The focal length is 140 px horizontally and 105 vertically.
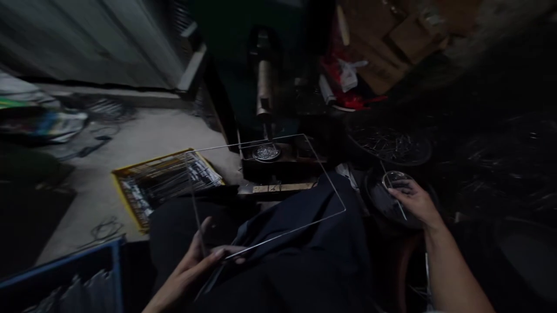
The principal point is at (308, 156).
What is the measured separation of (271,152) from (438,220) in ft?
2.595

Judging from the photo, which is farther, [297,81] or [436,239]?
[297,81]

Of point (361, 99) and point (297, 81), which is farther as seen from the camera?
point (361, 99)

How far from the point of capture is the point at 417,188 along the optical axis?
1.108ft

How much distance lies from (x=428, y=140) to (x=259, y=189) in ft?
3.340

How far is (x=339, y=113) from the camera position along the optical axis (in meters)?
0.838

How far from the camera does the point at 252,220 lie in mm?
454

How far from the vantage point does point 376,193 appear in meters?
0.680

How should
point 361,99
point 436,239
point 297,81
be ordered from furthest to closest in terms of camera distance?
1. point 361,99
2. point 297,81
3. point 436,239

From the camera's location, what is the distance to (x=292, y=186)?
907mm

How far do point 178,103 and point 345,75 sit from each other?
4.257ft

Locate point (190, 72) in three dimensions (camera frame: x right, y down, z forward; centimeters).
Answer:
(-30.4, -28.5, 35.0)

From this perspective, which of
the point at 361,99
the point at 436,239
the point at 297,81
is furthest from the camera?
the point at 361,99

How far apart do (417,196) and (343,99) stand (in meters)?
0.762

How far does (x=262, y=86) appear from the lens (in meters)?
0.324

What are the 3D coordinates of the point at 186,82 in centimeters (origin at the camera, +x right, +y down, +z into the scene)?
(-29.8, -23.7, 33.2)

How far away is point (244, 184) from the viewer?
3.218ft

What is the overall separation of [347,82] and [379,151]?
45.9 centimetres

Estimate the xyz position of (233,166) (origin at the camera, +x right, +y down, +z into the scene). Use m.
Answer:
(-0.571, 0.099, 1.036)

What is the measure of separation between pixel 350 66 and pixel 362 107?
0.325 metres

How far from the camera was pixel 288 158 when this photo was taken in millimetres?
909

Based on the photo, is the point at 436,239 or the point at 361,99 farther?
the point at 361,99

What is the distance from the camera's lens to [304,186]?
0.912 m
